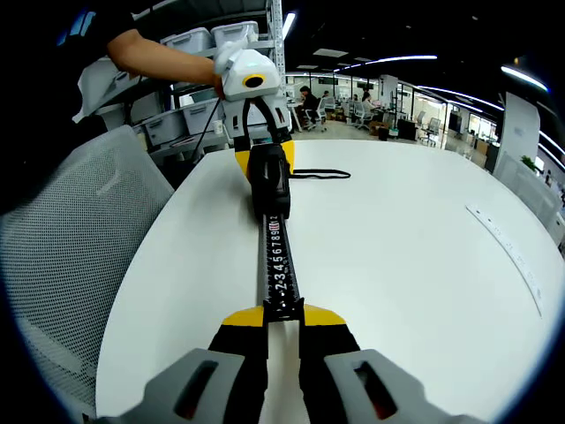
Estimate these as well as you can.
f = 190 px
**Question:** So how far is the white table at (397, 248) from the spot at (380, 194)? No need to be exact.
**Answer:** ~5 inches

**Question:** distance camera the black tape measure at (269, 185)
No need to be exact.
**Answer:** ~8 inches

